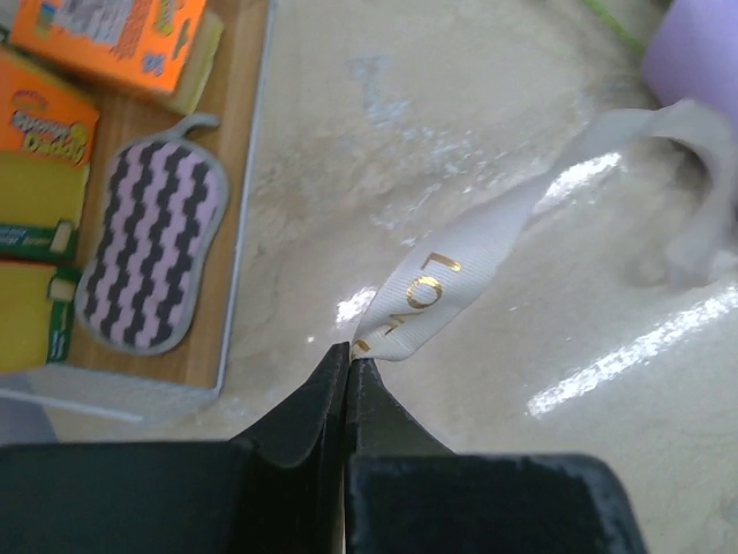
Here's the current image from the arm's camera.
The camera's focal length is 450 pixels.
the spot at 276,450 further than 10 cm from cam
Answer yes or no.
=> no
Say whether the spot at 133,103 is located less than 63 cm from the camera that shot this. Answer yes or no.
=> yes
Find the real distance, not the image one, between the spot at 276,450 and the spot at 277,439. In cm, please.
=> around 0.7 cm
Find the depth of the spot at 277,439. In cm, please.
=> around 7.5 cm
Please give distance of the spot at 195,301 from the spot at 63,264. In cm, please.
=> around 10.5 cm
